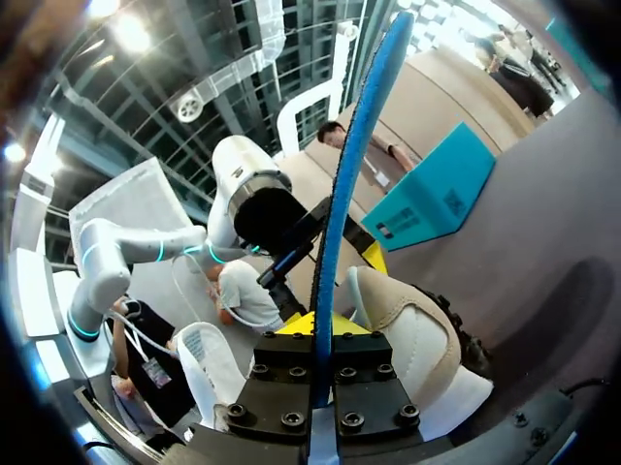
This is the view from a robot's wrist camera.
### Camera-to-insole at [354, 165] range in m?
0.061

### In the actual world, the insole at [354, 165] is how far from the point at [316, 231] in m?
0.168

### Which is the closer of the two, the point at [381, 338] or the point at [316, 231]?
point at [381, 338]

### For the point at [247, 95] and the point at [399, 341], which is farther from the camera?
point at [247, 95]

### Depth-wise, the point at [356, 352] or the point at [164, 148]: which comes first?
point at [356, 352]

